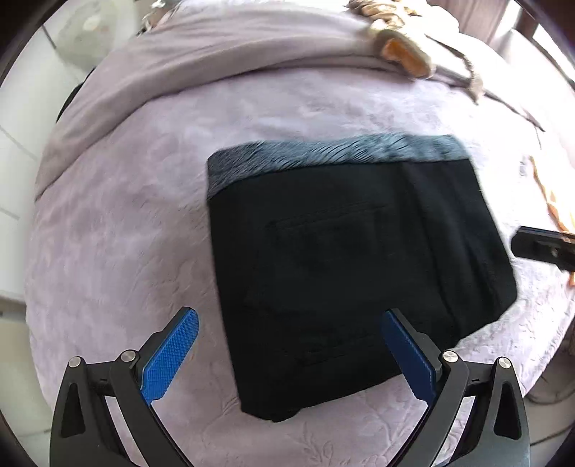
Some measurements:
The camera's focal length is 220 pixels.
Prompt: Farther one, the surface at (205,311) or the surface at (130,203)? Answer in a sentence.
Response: The surface at (130,203) sits farther back.

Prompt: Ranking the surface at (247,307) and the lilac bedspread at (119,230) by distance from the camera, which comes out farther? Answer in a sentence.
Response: I'd go with the lilac bedspread at (119,230).

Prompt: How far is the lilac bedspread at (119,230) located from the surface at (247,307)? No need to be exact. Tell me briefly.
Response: Estimated: 20 centimetres.

